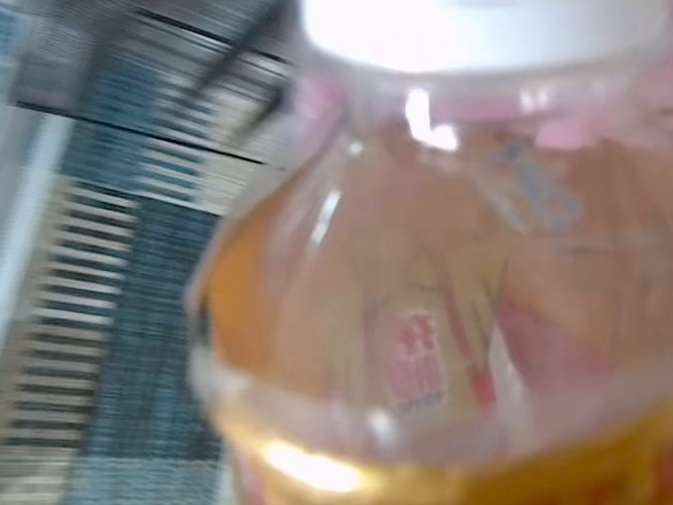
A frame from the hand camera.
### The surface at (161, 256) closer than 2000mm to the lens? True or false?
true

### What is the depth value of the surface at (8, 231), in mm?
That's 720mm.

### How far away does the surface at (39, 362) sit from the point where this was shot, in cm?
About 77.0cm from the camera.

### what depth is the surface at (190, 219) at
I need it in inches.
33.5in.

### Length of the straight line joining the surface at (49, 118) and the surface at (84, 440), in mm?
That's roughly 295mm.

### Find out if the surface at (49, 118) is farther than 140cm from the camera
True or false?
false

